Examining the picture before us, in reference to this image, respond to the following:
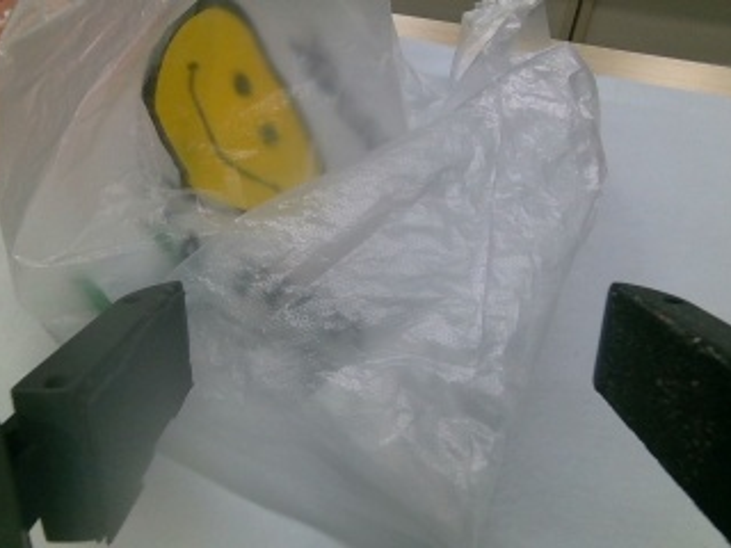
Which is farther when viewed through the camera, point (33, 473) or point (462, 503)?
point (462, 503)

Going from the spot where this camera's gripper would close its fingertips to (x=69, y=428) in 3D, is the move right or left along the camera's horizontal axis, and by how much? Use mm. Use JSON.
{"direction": "left", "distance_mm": 42}

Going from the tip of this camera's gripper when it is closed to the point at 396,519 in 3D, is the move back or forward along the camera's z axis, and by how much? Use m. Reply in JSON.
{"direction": "forward", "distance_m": 0.060}

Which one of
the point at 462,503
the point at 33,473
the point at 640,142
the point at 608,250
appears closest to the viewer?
the point at 33,473

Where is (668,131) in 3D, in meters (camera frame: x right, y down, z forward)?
(0.190, -0.090, 0.317)

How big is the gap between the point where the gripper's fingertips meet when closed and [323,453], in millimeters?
93

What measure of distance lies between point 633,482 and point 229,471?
14.6cm

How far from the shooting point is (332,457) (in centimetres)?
18.0

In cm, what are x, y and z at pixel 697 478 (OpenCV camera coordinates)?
(4.7, 2.9, 7.2)

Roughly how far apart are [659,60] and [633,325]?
451mm

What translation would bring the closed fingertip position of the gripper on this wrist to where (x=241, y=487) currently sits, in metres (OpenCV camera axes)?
(-0.050, 0.072, 0.067)

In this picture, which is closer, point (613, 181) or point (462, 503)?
point (462, 503)

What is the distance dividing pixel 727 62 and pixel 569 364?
1496mm

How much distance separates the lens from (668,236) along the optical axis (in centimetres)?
25.6

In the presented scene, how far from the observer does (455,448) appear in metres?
0.180

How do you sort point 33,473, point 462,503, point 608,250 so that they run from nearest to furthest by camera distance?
point 33,473 → point 462,503 → point 608,250

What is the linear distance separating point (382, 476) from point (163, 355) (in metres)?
0.115

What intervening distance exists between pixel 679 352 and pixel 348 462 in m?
0.129

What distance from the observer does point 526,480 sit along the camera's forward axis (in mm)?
180

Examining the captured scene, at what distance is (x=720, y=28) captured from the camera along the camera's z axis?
125.9 centimetres

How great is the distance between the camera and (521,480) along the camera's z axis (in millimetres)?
180

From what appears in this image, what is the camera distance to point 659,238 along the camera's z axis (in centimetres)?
25.6

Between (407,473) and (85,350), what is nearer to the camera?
(85,350)

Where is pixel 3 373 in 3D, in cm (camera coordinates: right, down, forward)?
(-16.1, 4.4, 21.3)

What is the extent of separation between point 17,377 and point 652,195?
0.328 metres

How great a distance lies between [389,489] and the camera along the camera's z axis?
173mm

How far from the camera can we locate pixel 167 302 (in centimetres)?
8.4
